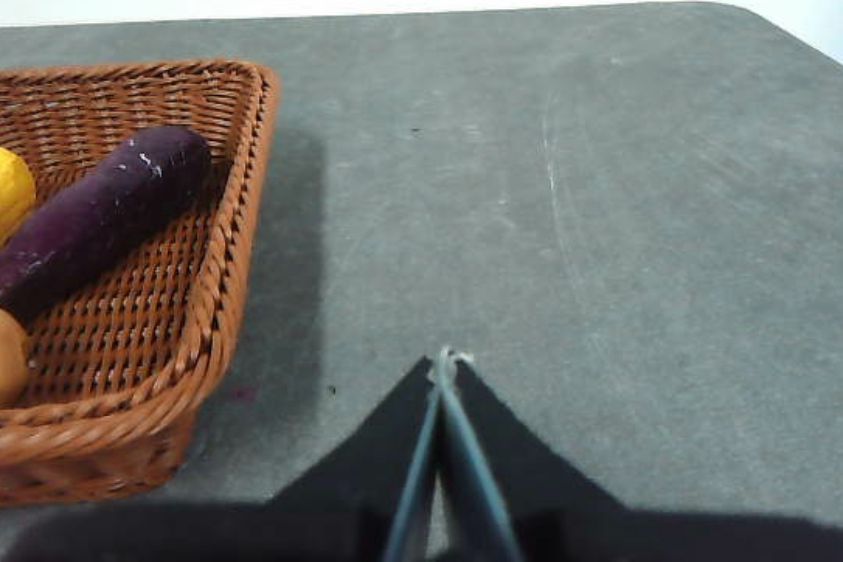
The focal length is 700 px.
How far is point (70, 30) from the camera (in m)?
0.679
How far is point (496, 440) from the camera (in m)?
0.094
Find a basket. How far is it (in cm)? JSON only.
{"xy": [131, 354], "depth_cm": 28.7}
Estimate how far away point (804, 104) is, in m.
0.532
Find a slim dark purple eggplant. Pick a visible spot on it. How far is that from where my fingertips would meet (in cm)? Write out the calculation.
Where the fingertips would meet: at (447, 371), depth ≈ 13.4 cm
Slim dark purple eggplant: at (151, 177), depth ≈ 33.6 cm
Forward = object depth − fingertip depth = 33.6 − 13.4 = 20.2 cm
Right of the fingertips ≈ -14.2 cm
Down from the fingertips ≈ -5.4 cm
Distance = √(forward² + right² + down²) = √(20.2² + (-14.2)² + (-5.4)²) = 25.3 cm
